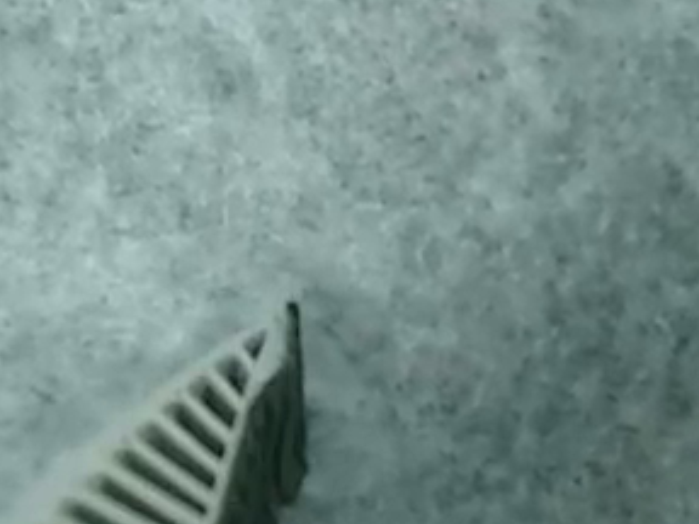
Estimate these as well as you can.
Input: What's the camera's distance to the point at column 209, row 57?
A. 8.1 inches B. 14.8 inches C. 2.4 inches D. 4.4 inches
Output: D.
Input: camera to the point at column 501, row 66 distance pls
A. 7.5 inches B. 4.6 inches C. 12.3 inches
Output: B.
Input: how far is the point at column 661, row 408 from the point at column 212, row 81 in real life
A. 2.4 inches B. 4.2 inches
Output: A.
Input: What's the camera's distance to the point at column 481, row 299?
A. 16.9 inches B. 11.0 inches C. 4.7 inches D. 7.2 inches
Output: C.
